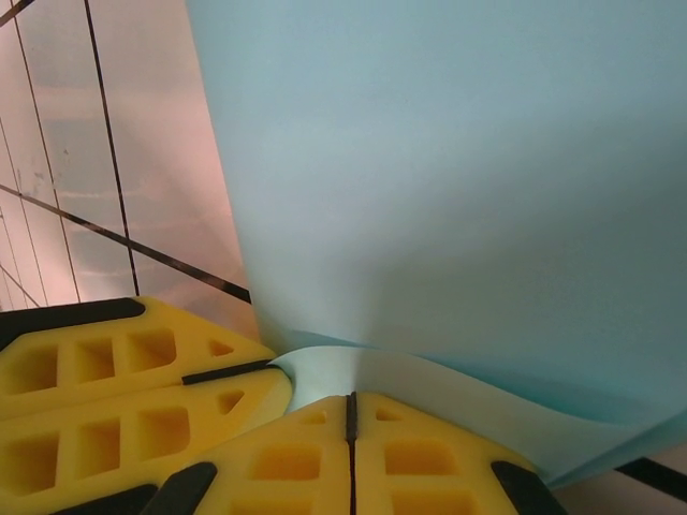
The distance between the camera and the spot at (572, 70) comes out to 0.053m.
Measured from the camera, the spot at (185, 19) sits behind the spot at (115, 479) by 0.028m.
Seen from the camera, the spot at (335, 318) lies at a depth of 0.095m.
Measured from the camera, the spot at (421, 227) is 0.073m away.
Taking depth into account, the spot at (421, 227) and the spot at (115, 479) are 0.074m apart.
